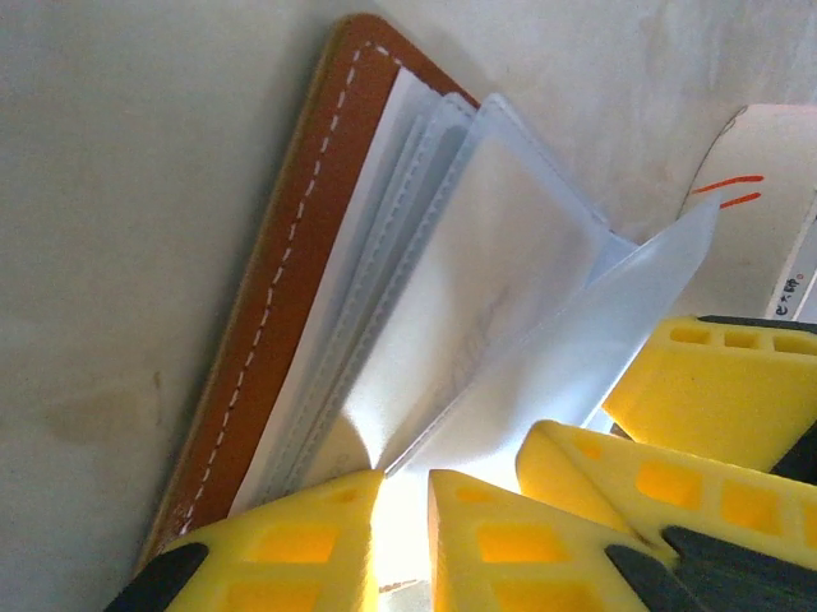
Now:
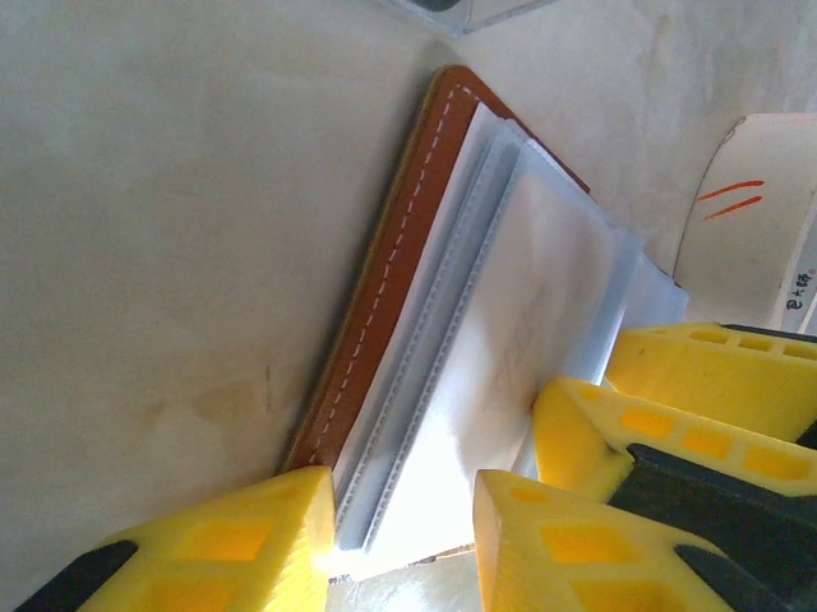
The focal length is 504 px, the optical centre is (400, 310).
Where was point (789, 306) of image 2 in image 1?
[776, 312]
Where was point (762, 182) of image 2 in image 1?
[762, 178]
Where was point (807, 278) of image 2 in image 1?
[794, 283]
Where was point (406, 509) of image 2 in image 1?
hidden
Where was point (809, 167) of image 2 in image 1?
[815, 164]
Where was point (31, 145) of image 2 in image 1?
out of view
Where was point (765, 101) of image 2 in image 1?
[768, 90]
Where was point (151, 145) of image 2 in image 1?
out of view
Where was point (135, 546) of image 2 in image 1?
on the gripper
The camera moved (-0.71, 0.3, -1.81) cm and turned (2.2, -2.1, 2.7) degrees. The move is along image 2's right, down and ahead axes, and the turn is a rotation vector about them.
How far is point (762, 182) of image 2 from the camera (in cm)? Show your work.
Match in image 1: (762, 178)
Lens distortion: small
Corrected for the turn = (762, 178) rotated by (-2.2, 2.1, -2.7) degrees = (781, 178)
Shift in x = 781 - 762 = 19 px
Pixels from centre = 781 - 400 = 381 px
Depth = (focal length * move right - pixels from centre * move ahead) / shift = (504 * (-0.71) - 381 * (-1.81)) / 19 = (-357.84 - (-689.61)) / 19 = 331.77 / 19 = 17.5 cm
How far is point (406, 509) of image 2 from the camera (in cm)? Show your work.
Match in image 1: hidden, so can't triangulate
Estimated depth: about 10.6 cm
